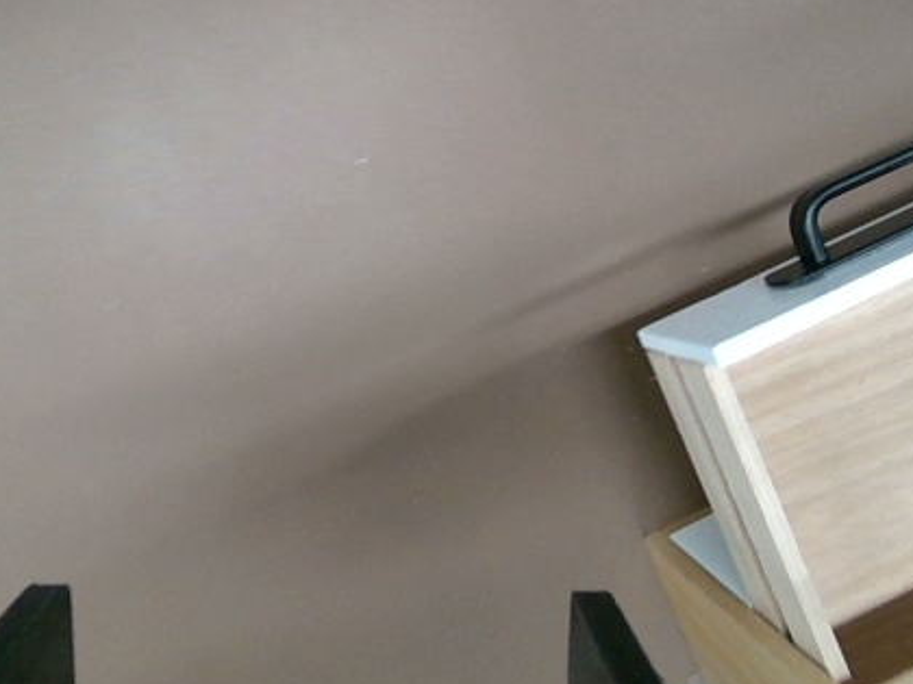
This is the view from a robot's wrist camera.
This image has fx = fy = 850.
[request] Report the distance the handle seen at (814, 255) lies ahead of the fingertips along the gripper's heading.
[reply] 0.308 meters
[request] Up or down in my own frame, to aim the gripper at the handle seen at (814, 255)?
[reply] up
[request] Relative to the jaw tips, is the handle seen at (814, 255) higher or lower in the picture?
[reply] higher
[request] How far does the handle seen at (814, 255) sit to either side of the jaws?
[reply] 0.252 meters to the right
